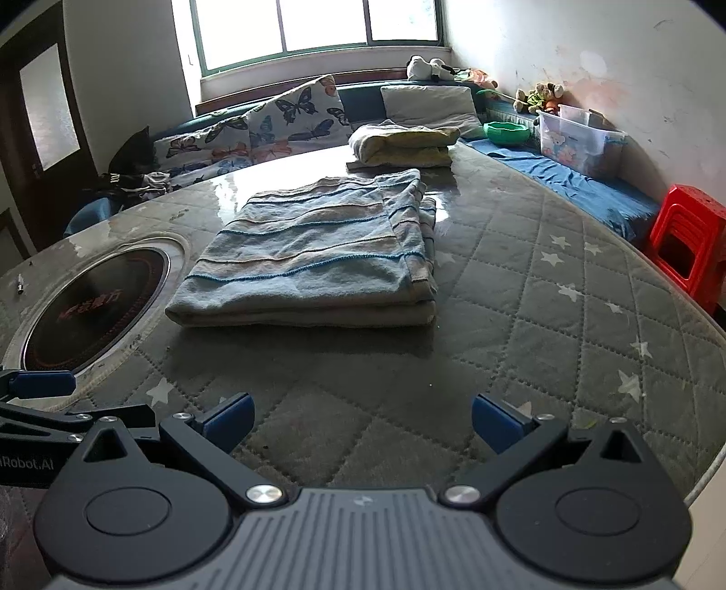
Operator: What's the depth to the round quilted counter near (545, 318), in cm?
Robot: 21.4cm
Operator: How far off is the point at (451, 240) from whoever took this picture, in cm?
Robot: 30.0cm
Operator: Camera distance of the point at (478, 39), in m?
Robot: 1.789m
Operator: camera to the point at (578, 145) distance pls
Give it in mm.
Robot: 1194mm
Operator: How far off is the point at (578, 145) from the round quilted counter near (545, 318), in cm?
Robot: 153.6cm
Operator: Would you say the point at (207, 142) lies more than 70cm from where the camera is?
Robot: yes
